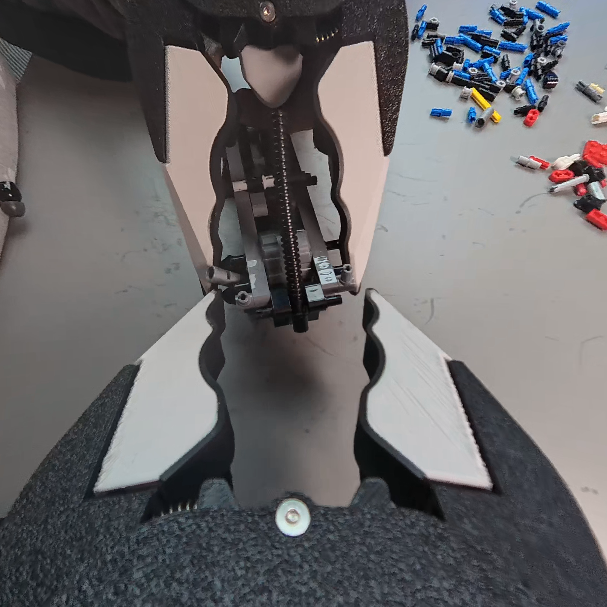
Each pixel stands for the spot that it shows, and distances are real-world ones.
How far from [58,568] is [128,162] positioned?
0.261 meters

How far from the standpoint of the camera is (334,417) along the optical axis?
0.168 m

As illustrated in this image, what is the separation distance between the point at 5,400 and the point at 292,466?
0.167 metres

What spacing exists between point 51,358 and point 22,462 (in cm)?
5.6

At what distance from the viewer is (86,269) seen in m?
0.199

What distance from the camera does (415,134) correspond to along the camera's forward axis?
0.843 feet

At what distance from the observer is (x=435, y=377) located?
86mm

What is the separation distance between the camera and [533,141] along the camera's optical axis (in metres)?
0.257

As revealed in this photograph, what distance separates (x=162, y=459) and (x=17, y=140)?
11.98 inches

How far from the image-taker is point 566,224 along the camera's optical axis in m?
0.226

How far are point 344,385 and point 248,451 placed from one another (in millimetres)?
65

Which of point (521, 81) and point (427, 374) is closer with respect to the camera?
point (427, 374)

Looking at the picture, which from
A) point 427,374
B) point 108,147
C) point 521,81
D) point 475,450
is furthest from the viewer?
point 521,81

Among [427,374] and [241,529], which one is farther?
[427,374]

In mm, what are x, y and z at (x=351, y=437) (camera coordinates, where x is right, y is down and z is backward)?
(26, 75, -164)

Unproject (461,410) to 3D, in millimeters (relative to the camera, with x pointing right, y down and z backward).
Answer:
(39, 27, -76)

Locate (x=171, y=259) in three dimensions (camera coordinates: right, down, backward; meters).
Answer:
(-0.089, -0.028, -0.204)

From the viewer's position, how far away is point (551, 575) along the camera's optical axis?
0.153 ft

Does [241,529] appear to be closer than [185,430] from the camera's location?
Yes

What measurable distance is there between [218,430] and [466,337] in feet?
0.562

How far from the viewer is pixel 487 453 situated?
6.5 centimetres

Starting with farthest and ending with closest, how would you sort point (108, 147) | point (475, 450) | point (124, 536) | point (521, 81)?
point (521, 81)
point (108, 147)
point (475, 450)
point (124, 536)

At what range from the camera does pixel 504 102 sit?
0.274 m
